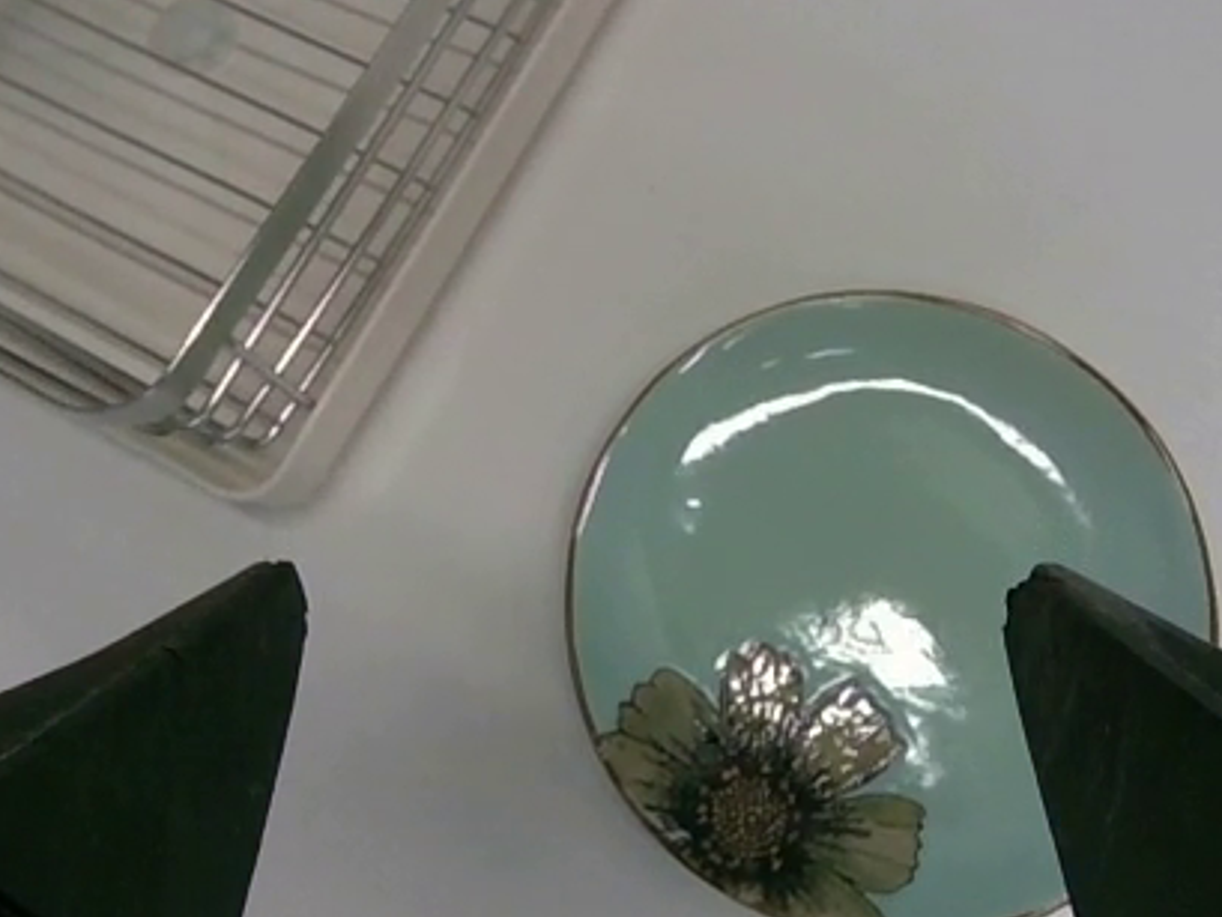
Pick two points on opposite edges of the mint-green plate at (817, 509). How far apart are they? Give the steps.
Real size ≈ 19.7 cm
Edges: (718, 884), (1025, 331)
Apparent size = √((1025 - 718)² + (884 - 331)²) = 633 px
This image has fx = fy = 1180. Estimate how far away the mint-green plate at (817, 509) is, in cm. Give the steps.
Distance from the camera = focal length × real size / apparent size = 1180 × 19.7 / 633 = 36.7 cm
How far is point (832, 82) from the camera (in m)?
0.425
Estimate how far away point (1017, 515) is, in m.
0.373
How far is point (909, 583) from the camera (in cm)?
37.2
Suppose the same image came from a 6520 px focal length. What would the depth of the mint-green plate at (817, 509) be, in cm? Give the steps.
Distance from the camera = focal length × real size / apparent size = 6520 × 19.7 / 633 = 202.9 cm
